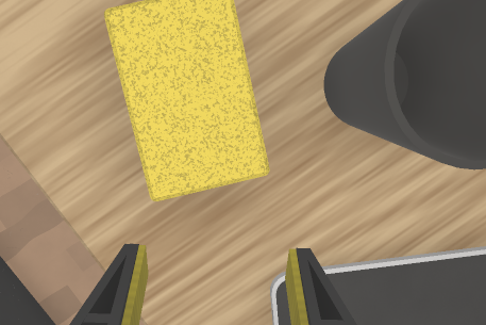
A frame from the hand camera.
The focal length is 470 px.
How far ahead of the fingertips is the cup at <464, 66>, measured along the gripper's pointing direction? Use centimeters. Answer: 9.4cm
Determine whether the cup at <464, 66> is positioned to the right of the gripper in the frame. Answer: yes
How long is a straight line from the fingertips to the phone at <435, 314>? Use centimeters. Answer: 17.6cm
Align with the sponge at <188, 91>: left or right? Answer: left
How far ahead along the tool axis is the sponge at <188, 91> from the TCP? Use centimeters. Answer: 9.1cm
